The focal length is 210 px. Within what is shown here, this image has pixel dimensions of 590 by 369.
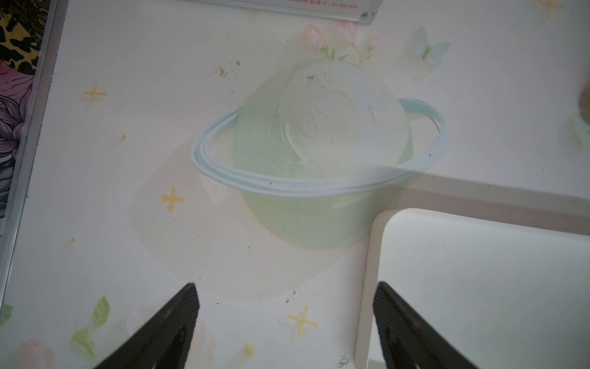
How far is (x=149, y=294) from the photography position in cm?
21.6

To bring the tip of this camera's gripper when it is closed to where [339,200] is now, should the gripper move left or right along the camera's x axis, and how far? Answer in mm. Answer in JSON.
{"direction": "right", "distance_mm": 53}

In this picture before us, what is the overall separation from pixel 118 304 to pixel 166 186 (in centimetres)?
12.5

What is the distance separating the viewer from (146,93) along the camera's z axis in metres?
0.221

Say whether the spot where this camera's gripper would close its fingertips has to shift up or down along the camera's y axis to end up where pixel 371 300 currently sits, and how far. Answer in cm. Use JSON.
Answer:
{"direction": "down", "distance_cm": 6.0}

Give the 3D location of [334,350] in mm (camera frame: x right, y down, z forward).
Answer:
(48, 167, 215)

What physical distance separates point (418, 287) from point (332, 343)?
0.343 feet

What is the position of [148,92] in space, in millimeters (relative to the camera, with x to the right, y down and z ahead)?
(-150, -86, 221)

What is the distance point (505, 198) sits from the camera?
220 mm

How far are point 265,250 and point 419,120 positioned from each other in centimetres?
20.9

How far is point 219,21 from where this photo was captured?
22.4 cm

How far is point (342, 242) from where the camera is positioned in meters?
0.217

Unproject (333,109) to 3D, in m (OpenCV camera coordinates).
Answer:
(0.048, -0.069, 0.221)

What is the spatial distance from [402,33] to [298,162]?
0.175 metres

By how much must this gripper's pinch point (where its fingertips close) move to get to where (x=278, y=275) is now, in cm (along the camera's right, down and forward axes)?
(-1.1, 4.4, 12.1)

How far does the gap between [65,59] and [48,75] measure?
0.97 inches

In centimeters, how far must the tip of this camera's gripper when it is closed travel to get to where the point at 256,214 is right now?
12.7

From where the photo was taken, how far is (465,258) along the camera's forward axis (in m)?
0.217

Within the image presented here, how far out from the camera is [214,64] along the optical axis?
22.2cm

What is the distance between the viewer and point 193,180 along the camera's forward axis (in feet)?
0.716

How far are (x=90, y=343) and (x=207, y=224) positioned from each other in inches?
6.56

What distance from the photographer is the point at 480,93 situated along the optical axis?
0.224 m
